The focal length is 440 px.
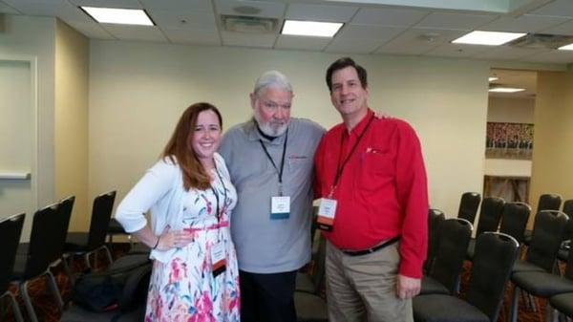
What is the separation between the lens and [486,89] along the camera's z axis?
20.1 ft

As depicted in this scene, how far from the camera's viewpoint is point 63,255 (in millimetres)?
3428

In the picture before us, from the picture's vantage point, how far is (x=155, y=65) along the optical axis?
18.3ft

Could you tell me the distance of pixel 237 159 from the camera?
6.55 ft

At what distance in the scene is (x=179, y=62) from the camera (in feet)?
18.4

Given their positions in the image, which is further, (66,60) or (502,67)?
(502,67)

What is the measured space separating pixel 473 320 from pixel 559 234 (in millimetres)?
1514

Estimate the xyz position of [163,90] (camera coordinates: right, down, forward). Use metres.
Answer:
(-1.57, -0.90, 5.60)

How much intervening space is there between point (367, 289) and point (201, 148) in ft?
2.94

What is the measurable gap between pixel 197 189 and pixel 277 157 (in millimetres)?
398

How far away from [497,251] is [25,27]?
4701 mm

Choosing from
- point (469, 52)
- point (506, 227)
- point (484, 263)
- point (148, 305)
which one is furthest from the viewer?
point (469, 52)

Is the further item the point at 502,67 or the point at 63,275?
the point at 502,67

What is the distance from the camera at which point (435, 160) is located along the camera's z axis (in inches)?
240

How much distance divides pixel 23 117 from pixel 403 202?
435cm

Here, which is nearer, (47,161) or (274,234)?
(274,234)

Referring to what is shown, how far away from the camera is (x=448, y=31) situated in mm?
4551

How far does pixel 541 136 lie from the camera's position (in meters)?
7.03

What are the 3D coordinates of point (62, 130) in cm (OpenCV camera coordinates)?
(-239, -33, 468)

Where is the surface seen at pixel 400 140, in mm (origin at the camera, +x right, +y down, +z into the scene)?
(456, -80, 1750)

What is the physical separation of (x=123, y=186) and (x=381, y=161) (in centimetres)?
453

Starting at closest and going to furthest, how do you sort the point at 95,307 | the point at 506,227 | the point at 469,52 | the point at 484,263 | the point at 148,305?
the point at 148,305
the point at 95,307
the point at 484,263
the point at 506,227
the point at 469,52

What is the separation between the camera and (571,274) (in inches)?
124
